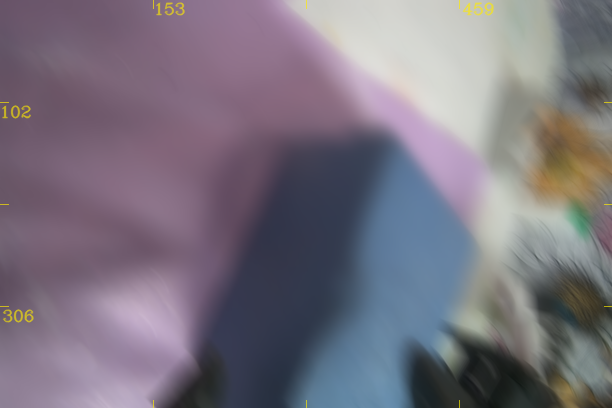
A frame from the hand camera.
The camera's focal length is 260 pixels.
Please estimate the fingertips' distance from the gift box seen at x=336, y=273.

3.2 centimetres

